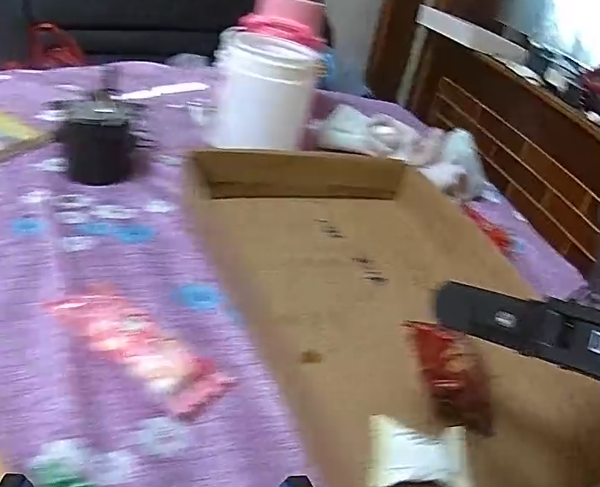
Of the spot at column 171, row 118 and the spot at column 427, row 3, the camera is farther from the spot at column 427, row 3.
From the look of it, the spot at column 127, row 243 is 32.3 centimeters from the camera.
The range from the camera to the spot at column 92, row 407 is 21.9 centimeters.
Looking at the spot at column 520, row 53 and the spot at column 571, row 390, the one further back is the spot at column 520, row 53.
From where the picture was taken, the spot at column 595, row 395 is about 29.8 centimeters away.
